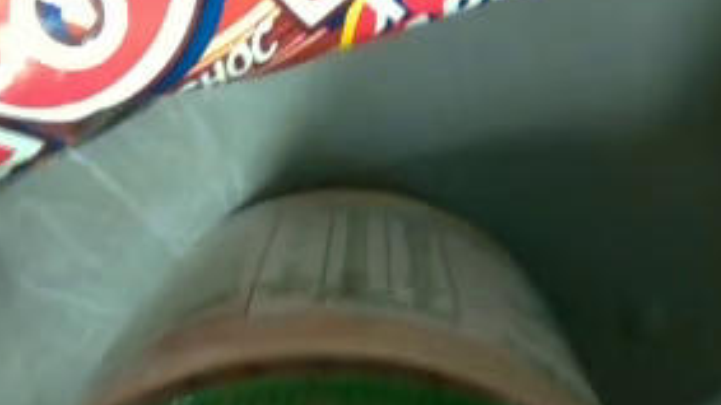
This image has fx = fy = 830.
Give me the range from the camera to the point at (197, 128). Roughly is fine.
The camera is 122mm from the point at (197, 128).
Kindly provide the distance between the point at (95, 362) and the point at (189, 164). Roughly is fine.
Around 37mm.
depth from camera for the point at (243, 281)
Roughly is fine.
Roughly 88mm.
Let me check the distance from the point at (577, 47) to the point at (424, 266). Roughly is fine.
Best guess: 45mm.
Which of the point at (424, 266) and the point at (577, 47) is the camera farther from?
Probably the point at (577, 47).
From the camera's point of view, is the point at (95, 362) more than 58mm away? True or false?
True
